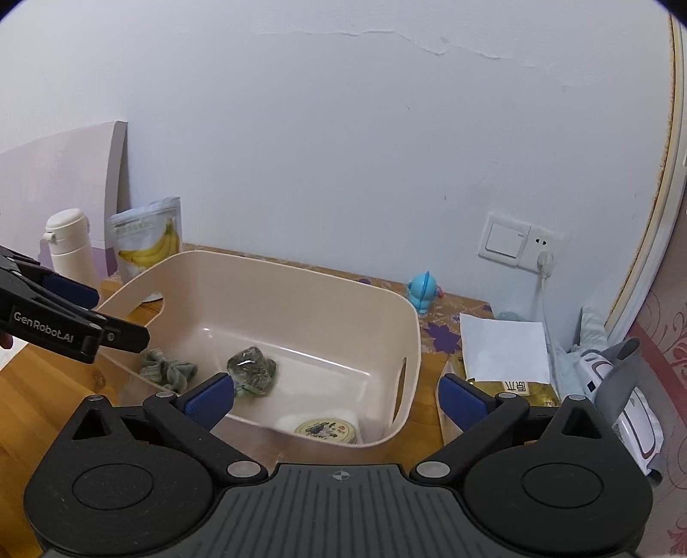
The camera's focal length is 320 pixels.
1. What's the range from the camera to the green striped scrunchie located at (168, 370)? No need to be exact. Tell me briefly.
0.31 metres from the camera.
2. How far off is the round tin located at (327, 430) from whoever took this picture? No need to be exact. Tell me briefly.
Close to 0.26 metres.
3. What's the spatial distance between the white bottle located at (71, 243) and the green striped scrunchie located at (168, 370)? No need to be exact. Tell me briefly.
Somewhere around 0.22 metres.
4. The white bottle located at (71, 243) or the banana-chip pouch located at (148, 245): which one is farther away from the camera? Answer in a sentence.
The banana-chip pouch is the more distant one.
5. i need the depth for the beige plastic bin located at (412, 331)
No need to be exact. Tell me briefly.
Around 0.30 metres.
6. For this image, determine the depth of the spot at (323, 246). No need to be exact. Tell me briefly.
Looks like 0.61 metres.
